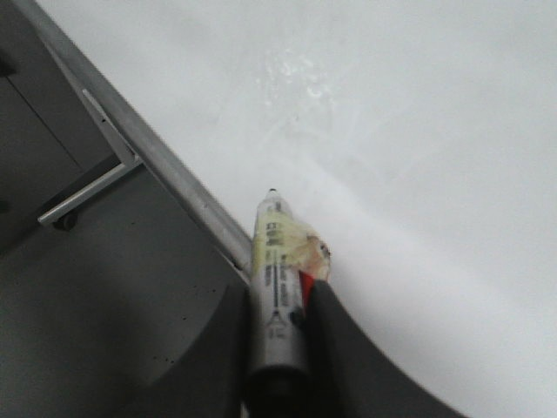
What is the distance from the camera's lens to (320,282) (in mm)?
114

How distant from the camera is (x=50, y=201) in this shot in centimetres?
121.1

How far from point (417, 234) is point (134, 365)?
1068 millimetres

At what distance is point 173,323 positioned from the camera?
1.146 meters

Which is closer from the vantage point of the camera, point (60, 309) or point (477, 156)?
point (477, 156)

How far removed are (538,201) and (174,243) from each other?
3.784ft

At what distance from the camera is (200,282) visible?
3.920ft

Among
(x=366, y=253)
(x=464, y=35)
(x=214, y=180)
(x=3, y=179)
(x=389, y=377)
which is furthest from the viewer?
(x=3, y=179)

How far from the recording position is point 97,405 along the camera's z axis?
1.060 metres

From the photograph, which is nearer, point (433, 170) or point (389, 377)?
point (389, 377)

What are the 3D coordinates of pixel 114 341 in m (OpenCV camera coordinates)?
(-0.443, 0.374, 1.135)

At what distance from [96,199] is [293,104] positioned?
121.4 cm

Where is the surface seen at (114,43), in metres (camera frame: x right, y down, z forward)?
(-0.138, -0.129, 0.353)

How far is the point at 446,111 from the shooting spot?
211 mm

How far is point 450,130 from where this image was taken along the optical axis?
21.1cm

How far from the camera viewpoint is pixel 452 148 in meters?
0.211

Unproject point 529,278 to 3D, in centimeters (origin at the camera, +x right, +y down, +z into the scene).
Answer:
(11.3, 3.6, 19.6)

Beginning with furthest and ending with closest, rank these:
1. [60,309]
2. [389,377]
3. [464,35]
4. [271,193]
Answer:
[60,309]
[271,193]
[464,35]
[389,377]

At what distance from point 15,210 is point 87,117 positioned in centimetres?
33.1

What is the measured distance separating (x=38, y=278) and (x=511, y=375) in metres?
1.314

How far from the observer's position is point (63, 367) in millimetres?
1113

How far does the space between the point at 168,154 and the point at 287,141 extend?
108 mm
